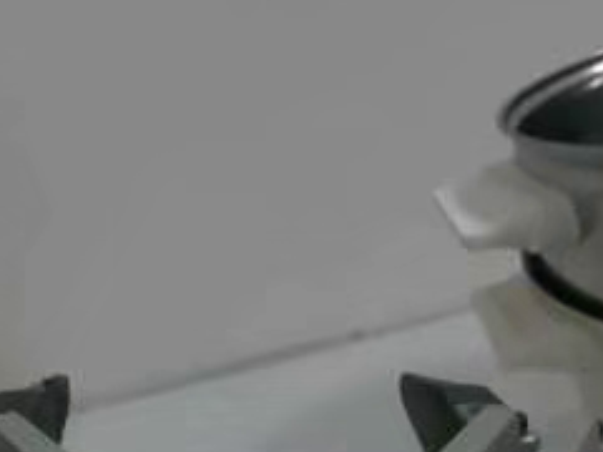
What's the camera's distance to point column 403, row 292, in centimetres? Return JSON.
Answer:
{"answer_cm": 74.5}
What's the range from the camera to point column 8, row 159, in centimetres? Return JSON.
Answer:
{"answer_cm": 68.1}
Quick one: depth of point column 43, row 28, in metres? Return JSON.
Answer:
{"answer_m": 0.655}
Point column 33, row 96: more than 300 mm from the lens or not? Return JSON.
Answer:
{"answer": true}
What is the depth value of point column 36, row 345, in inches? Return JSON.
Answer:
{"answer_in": 28.7}
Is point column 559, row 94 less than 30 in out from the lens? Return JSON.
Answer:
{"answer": true}
